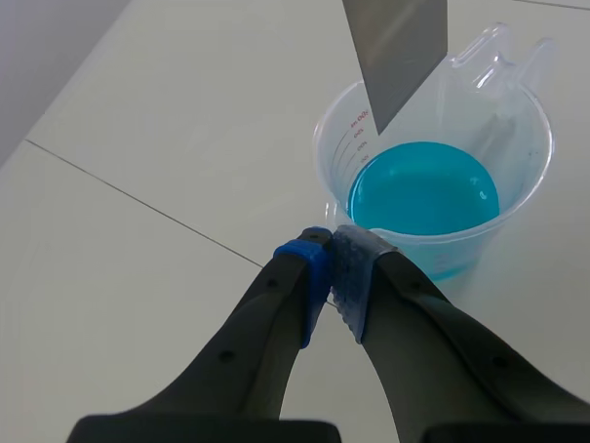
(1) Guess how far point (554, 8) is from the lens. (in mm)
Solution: 266 mm.
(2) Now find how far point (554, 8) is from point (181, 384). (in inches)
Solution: 13.2 in.
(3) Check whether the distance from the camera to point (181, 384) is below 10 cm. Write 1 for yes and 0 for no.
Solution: 1
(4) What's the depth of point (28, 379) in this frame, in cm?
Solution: 26.8 cm.
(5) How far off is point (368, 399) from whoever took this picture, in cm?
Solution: 20.3 cm.
